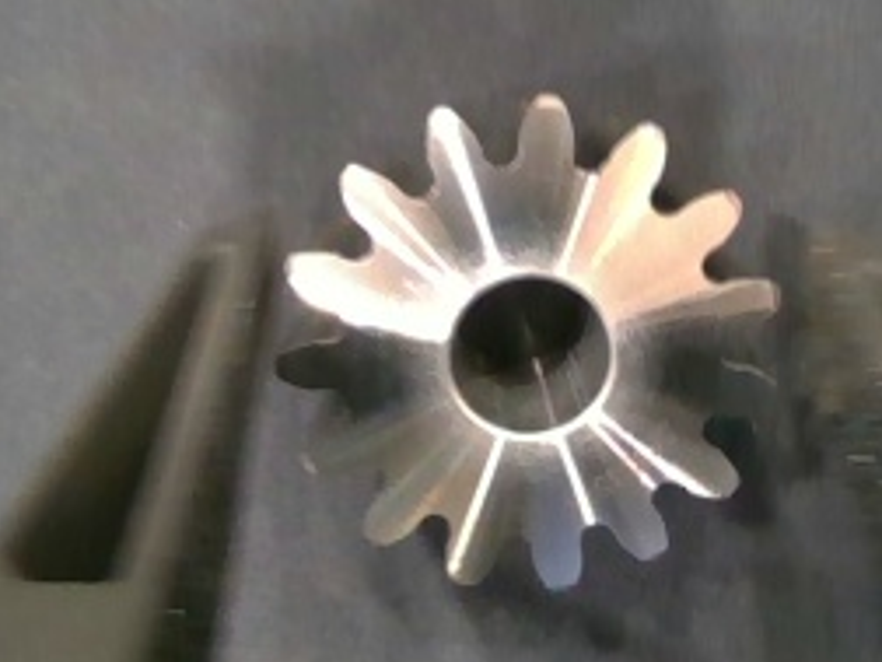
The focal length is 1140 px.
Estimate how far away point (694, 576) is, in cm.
15.2
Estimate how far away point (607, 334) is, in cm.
10.8
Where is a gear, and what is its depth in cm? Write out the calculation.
Position in the image: (561, 425)
Endpoints: (517, 159), (566, 587)
Size in the image = √((566 - 517)² + (587 - 159)²) = 431 px
Actual size ≈ 4.2 cm
Distance = focal length × actual size / size in the image = 1140 × 4.2 / 431 = 11.1 cm
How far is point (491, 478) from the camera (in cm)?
11.0
